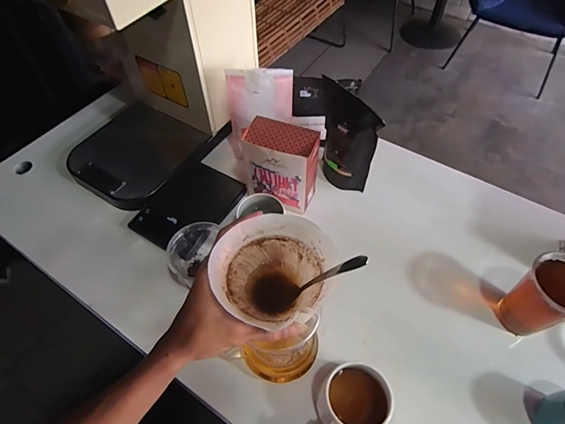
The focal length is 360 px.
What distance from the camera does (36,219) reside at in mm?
680

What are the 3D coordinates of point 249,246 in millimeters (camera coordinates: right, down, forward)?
(-34, 35, 374)

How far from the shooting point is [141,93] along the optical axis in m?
0.747

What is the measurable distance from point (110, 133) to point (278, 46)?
4.304ft

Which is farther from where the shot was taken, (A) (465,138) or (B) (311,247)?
(A) (465,138)

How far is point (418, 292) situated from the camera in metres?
0.582

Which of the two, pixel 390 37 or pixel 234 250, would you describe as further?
pixel 390 37

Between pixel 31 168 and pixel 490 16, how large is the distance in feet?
7.245

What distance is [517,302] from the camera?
50.2 cm

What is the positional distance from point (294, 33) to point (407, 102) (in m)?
0.880

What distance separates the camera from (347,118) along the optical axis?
0.581 m

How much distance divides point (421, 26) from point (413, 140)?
0.914 metres

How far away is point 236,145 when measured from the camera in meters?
0.755

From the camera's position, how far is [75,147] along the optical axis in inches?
28.26

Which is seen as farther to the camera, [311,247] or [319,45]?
[319,45]

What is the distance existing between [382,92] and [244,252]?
7.463 feet

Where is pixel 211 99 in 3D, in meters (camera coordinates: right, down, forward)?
(-0.134, -0.211, 0.680)

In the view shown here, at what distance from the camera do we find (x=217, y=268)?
33.9 cm

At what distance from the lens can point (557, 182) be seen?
5.668ft

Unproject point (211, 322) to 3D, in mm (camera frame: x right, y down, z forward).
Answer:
(-67, 104, 342)

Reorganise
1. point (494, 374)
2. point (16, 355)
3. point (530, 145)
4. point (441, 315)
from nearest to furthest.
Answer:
point (494, 374)
point (441, 315)
point (16, 355)
point (530, 145)

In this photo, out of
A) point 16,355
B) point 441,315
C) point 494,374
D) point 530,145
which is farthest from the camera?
point 530,145

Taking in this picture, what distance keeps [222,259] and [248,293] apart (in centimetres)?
4.9
